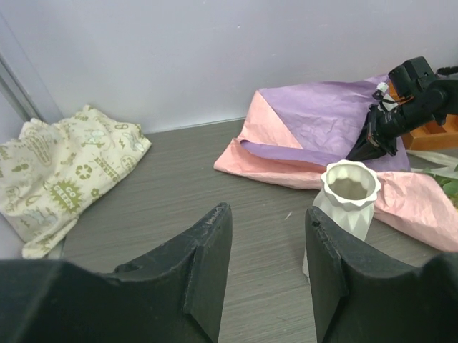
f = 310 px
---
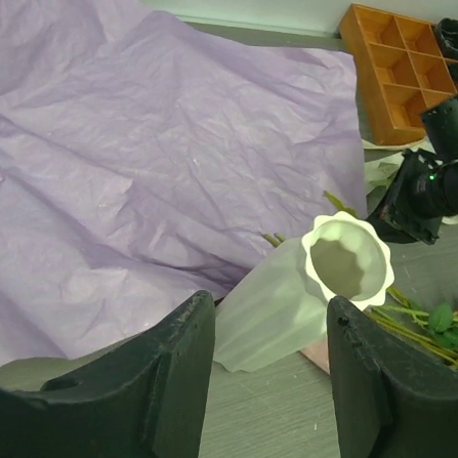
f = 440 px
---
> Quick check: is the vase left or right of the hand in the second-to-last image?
Right
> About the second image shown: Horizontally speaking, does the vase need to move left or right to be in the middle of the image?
Left
